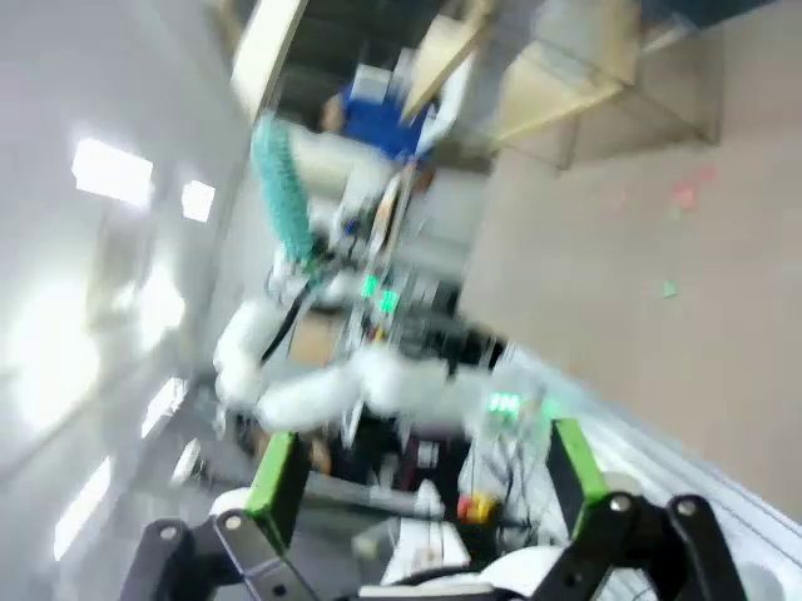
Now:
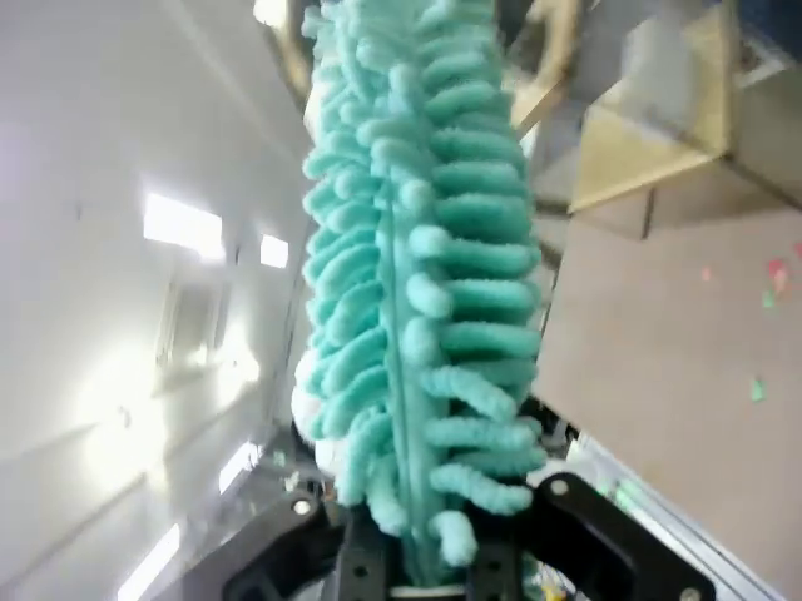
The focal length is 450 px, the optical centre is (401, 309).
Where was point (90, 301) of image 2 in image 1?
[25, 237]
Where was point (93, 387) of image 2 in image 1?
[26, 327]
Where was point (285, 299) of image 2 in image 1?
[209, 242]
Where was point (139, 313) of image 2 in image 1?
[70, 251]
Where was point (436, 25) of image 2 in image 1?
out of view
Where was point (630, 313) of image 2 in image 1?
[552, 233]
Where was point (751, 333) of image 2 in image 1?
[660, 242]
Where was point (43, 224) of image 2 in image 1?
out of view
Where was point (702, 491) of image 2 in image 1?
[620, 379]
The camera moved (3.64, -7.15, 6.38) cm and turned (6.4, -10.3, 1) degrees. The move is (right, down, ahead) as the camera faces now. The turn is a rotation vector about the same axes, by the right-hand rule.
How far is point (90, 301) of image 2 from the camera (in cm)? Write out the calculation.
In image 1: (25, 237)
Lens distortion: too large to triangulate
Depth ≈ 170.9 cm
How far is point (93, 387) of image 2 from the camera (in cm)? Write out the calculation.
In image 1: (26, 327)
Lens distortion: too large to triangulate
Depth ≈ 181.4 cm
